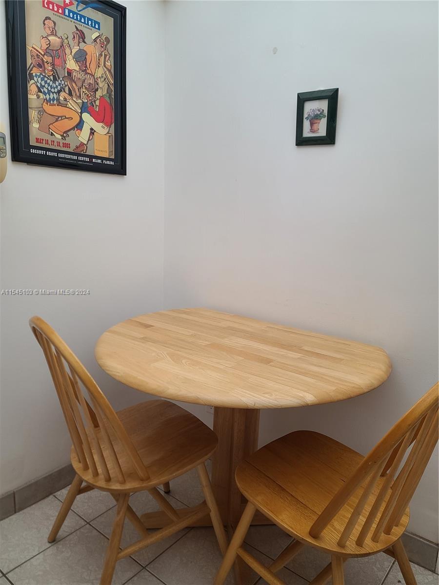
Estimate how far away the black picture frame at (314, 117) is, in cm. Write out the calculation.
Edges: (317, 90), (317, 145)
Actual size: about 19.4 cm
Apparent size = 145 - 90 = 55 px
Focal length: about 420 px
Depth = focal length * actual size / apparent size = 420 * 19.4 / 55 = 148.1 cm
